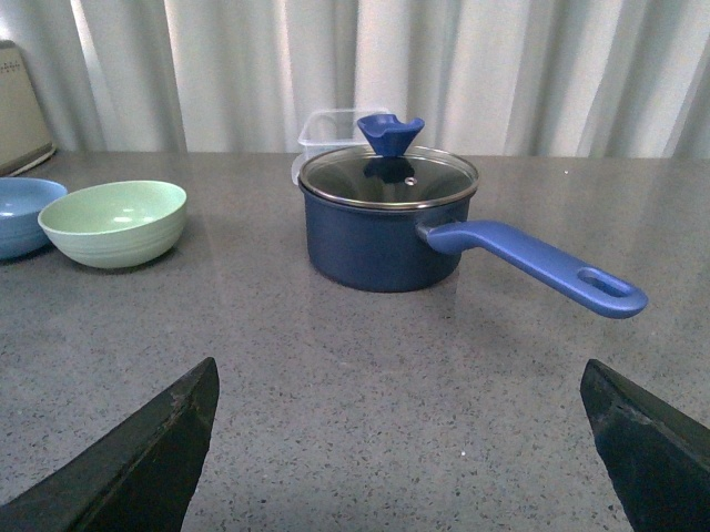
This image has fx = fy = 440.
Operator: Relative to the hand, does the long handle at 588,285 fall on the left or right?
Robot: right
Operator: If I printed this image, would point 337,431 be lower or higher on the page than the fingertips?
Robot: lower
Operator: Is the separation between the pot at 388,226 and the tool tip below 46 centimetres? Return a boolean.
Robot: true
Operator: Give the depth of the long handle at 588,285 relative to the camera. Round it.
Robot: 24 centimetres
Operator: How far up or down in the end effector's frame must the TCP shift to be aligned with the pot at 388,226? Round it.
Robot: down by 8 centimetres
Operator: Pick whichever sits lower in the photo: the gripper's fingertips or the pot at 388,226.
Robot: the gripper's fingertips
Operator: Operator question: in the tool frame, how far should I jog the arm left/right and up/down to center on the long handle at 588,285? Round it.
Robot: right by 12 centimetres and down by 6 centimetres
